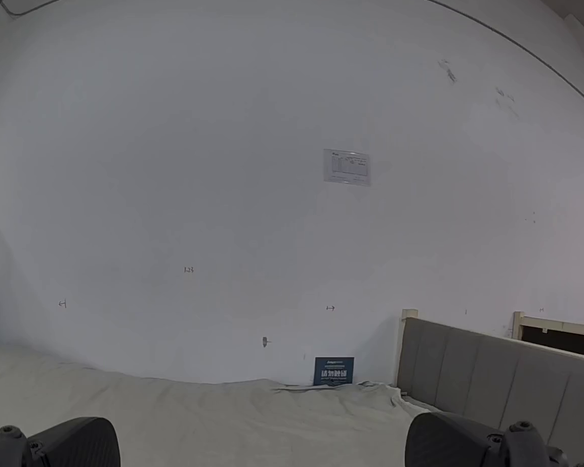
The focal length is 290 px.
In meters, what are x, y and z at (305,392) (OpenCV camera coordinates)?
(0.061, 0.599, 0.980)

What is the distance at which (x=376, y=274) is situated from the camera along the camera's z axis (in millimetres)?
1240

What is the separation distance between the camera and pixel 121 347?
40.90 inches

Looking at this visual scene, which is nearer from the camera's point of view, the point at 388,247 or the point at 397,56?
the point at 388,247

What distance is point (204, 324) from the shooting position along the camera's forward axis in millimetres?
1109

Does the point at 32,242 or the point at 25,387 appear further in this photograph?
the point at 32,242

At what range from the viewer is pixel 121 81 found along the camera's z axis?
1.25 metres

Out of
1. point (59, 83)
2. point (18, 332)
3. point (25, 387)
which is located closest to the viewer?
point (25, 387)

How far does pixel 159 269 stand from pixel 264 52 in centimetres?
122.6

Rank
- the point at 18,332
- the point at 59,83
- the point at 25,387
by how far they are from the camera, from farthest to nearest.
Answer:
the point at 59,83 > the point at 18,332 > the point at 25,387

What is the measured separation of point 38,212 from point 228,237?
3.374 ft

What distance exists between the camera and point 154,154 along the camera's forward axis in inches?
47.40

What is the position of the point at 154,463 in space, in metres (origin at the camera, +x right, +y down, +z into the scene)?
(-0.292, 0.487, 0.431)

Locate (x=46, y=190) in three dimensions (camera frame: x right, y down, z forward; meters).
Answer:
(-1.232, -0.279, 1.110)

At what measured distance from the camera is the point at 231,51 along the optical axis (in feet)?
4.42

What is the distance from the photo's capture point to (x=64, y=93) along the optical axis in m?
1.20

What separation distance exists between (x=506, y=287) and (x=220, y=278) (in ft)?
5.05

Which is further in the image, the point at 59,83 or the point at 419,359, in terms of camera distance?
the point at 59,83

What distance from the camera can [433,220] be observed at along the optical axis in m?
1.32

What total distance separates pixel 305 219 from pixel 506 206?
122.4cm

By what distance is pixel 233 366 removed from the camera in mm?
1092

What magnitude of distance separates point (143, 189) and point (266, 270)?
66.3 cm

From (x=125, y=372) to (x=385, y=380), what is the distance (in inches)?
46.91
